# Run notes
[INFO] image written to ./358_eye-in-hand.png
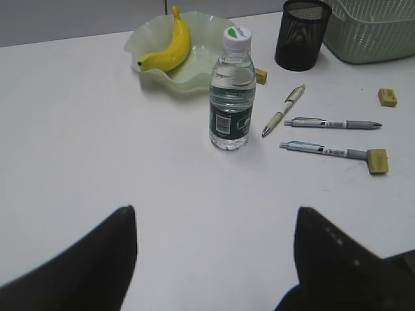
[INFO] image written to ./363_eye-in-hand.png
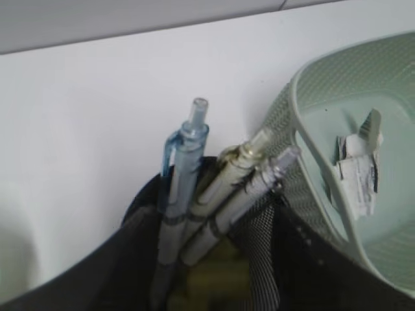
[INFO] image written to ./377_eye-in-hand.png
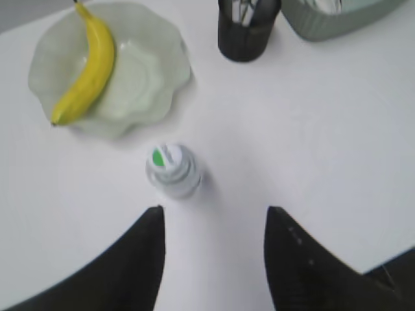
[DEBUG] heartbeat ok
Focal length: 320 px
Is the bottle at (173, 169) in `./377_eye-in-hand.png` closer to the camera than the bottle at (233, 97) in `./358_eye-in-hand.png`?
yes
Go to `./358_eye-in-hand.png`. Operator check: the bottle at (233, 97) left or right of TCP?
right
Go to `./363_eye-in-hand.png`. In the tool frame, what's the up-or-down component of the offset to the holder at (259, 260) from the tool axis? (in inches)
down: 1.5 inches
